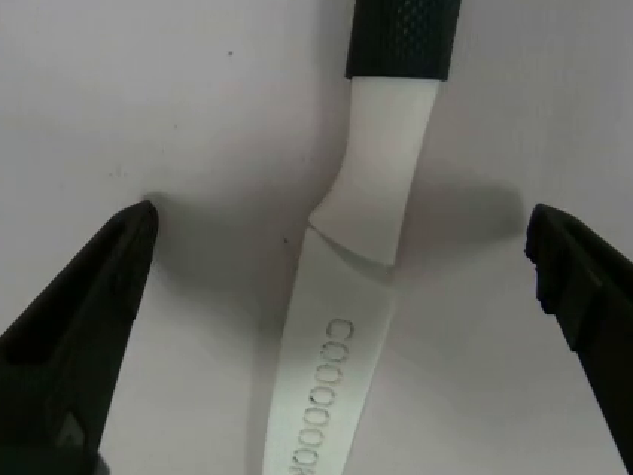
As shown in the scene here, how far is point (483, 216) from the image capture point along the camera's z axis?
12.8cm

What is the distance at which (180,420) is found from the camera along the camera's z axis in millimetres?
151

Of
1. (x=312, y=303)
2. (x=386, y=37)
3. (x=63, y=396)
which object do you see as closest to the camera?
(x=63, y=396)

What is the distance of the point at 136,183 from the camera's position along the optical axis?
0.12m

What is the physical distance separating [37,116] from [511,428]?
16.4 cm

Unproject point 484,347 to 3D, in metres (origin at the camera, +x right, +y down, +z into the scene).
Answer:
(0.050, 0.033, 0.144)

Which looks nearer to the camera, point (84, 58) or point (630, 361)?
point (630, 361)

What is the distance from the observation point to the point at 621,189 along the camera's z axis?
0.13 metres

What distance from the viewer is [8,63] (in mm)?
109

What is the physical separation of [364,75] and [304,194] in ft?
0.11

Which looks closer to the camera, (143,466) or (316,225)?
(316,225)

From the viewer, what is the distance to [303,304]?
0.425ft

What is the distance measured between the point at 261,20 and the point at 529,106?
68 mm

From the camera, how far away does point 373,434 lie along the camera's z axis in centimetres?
15.4

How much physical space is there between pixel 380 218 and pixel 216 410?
8.0 centimetres

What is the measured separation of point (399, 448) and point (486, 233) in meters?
0.08

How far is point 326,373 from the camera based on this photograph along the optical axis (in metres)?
0.14

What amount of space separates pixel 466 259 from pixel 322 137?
52mm

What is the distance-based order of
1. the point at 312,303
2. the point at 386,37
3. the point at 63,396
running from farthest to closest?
the point at 312,303
the point at 386,37
the point at 63,396

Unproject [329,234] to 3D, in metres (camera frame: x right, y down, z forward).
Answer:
(0.003, -0.001, 0.124)

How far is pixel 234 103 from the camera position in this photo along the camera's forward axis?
11.6 centimetres

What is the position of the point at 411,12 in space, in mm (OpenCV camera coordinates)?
(21, -49, 104)
